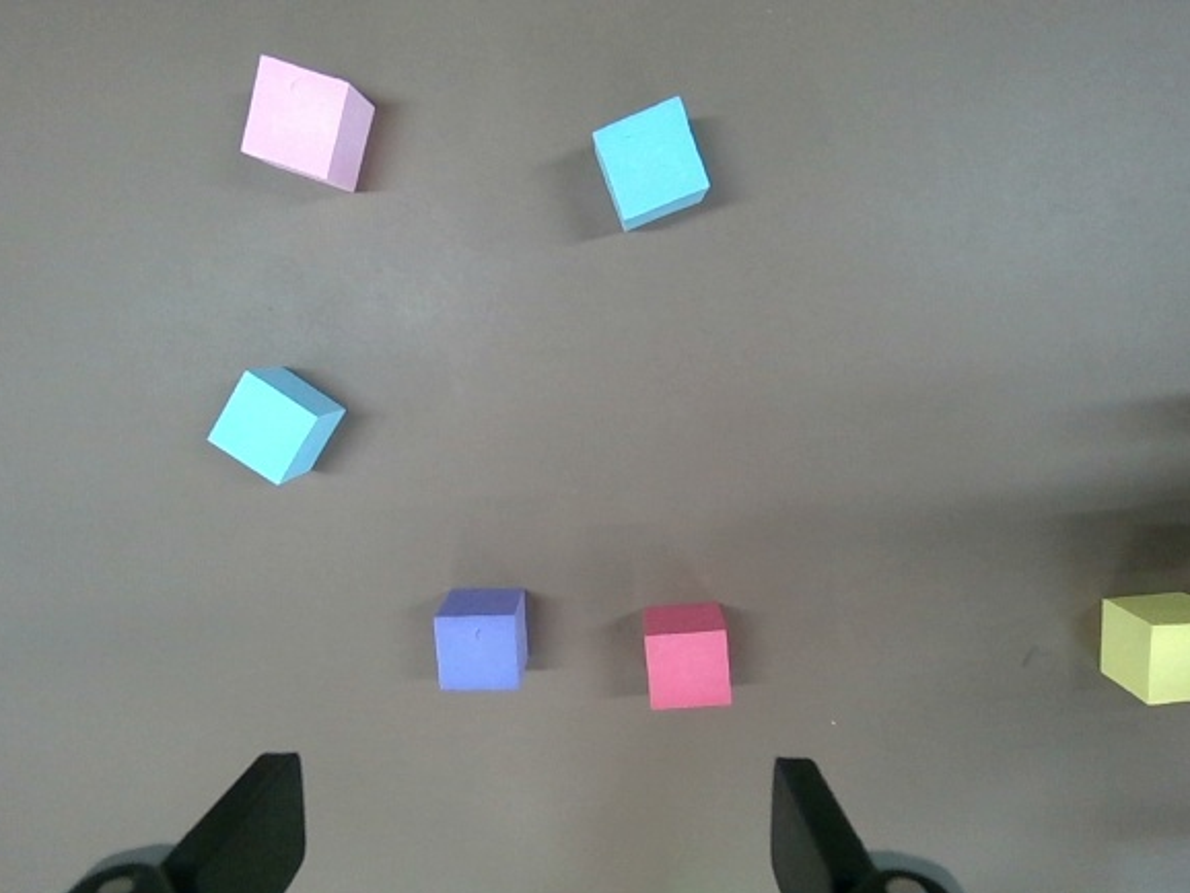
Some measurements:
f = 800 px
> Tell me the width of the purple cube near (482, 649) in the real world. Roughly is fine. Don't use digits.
sixty-seven millimetres
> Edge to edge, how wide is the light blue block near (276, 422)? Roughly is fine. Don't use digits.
seventy-three millimetres
